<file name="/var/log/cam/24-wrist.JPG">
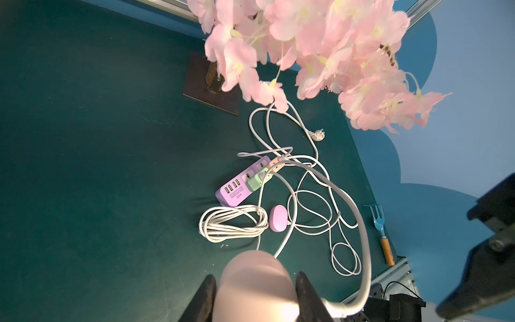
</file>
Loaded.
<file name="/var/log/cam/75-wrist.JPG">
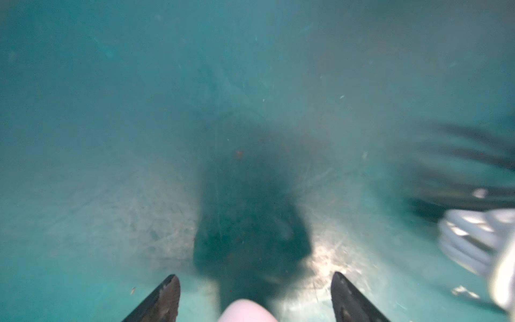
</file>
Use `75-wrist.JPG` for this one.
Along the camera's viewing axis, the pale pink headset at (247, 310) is eleven centimetres out.
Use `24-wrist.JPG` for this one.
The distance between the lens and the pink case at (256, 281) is eight centimetres.
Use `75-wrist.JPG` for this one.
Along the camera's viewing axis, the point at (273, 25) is ten centimetres out.
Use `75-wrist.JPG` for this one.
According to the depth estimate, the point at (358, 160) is ten centimetres from the camera.
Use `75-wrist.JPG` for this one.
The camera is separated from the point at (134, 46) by ten centimetres.
